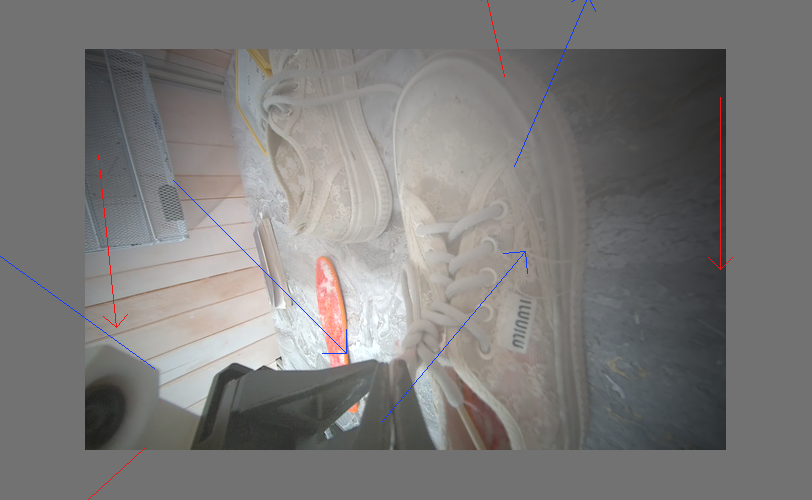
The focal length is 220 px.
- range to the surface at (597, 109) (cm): 11.4
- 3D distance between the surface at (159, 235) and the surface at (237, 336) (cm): 30.1
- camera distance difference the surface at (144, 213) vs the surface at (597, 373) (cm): 29.3
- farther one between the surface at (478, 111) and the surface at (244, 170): surface at (244, 170)
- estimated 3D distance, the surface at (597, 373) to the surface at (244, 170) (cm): 68.3
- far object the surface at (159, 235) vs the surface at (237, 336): surface at (237, 336)
